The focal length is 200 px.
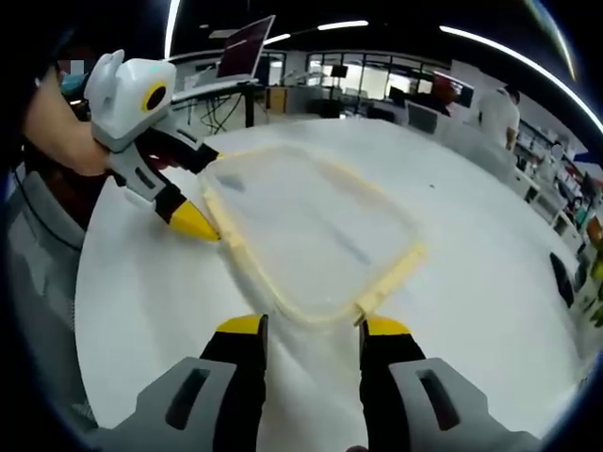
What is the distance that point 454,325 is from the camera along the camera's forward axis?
13.2 centimetres

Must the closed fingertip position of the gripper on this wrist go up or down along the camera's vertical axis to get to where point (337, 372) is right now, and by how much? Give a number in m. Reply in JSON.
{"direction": "down", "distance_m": 0.042}

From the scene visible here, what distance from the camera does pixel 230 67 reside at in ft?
1.663

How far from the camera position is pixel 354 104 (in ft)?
13.872

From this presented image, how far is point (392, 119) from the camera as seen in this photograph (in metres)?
3.589

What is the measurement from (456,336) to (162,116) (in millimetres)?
352

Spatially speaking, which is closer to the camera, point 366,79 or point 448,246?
point 448,246

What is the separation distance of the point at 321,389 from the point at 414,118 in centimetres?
233.8

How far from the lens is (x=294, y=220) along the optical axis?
0.700 feet

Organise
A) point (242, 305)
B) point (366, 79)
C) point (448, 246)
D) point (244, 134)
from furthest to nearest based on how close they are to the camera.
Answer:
point (366, 79) > point (244, 134) > point (448, 246) > point (242, 305)

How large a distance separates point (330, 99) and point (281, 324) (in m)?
5.328

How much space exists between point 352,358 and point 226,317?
0.319 ft

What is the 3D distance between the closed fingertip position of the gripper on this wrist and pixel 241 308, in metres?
0.065

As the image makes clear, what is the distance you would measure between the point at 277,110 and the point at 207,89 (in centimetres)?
479.0

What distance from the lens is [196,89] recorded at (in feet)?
1.481

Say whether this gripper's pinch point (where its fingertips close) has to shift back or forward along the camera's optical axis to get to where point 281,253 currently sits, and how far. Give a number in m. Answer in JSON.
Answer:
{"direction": "forward", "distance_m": 0.051}

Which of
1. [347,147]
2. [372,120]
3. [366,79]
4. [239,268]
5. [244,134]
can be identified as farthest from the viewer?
[366,79]

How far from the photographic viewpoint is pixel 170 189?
13.9 cm

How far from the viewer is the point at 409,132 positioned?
0.780 meters

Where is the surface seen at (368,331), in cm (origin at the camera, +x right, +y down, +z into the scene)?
(2.8, 5.0, 8.4)

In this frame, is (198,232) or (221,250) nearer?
(198,232)

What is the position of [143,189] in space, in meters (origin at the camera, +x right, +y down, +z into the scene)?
(-0.135, -0.032, 0.119)

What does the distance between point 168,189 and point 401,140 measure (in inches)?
27.03

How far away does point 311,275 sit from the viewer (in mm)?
164

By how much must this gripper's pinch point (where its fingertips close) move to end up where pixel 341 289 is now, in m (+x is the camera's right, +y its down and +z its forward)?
(0.014, -0.007, 0.025)

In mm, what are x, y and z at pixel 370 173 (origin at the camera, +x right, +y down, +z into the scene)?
(109, -99, 337)

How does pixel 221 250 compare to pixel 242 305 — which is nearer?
pixel 242 305
